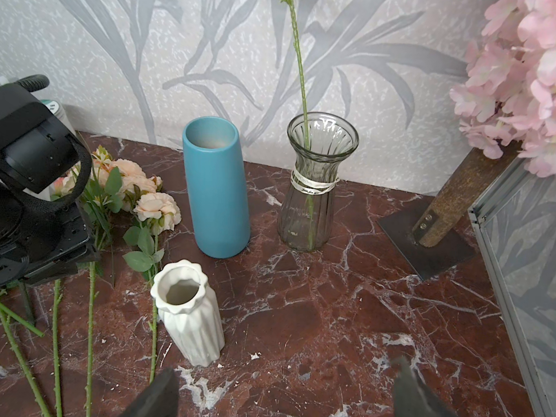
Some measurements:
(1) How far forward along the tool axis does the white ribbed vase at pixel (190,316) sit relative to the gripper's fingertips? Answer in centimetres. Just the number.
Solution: 14.4
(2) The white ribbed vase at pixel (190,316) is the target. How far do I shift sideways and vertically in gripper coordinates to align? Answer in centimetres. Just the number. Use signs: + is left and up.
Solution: (9.6, -11.2)
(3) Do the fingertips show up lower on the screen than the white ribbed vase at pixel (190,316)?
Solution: yes
